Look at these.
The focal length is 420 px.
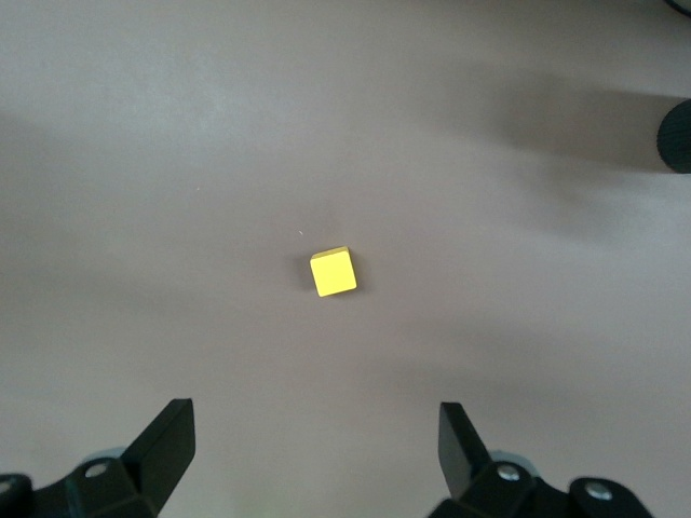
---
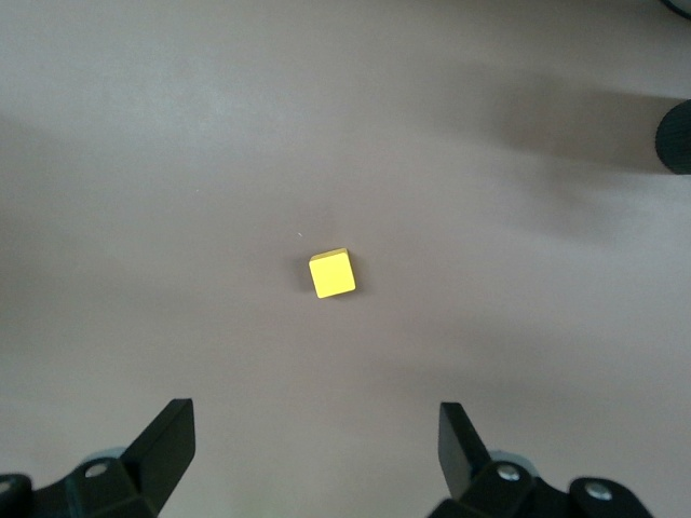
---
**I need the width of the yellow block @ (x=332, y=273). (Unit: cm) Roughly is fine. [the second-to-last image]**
That'd be about 5 cm.

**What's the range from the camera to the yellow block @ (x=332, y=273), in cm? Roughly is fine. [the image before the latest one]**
Somewhere near 53 cm.

